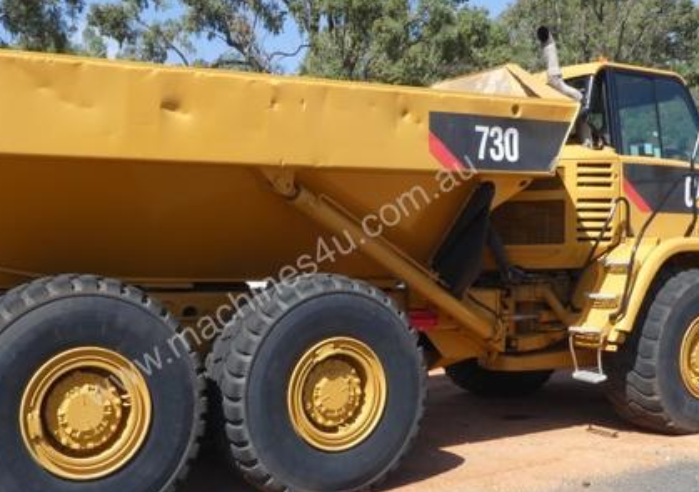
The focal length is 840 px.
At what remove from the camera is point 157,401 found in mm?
4175

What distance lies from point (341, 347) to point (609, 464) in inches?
85.1

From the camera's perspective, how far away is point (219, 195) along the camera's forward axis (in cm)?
456

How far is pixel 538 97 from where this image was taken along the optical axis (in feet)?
18.7

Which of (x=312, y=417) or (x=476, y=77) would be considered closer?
(x=312, y=417)

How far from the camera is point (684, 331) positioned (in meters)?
6.26

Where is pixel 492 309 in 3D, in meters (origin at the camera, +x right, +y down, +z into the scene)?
(1.03, 0.46, 6.13)

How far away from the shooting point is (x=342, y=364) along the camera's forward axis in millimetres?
4789

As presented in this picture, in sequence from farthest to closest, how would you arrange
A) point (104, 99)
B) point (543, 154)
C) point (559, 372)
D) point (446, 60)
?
point (446, 60) → point (559, 372) → point (543, 154) → point (104, 99)

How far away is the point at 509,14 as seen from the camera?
3239cm

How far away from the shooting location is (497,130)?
17.4 feet

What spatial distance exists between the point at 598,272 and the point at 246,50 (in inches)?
736

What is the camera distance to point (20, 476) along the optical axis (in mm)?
3818

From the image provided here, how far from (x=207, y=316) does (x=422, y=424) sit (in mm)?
2370

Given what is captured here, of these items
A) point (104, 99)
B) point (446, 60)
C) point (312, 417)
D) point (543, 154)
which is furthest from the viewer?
point (446, 60)

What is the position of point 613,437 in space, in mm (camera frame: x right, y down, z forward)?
(1948, 1430, 6363)

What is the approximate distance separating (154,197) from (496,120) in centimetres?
219

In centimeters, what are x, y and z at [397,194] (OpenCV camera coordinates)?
(28, -31, 508)

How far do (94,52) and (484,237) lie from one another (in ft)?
65.6

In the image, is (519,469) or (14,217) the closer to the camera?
(14,217)

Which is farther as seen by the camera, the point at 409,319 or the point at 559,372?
the point at 559,372

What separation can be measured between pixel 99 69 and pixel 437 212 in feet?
7.83

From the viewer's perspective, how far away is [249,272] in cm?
538
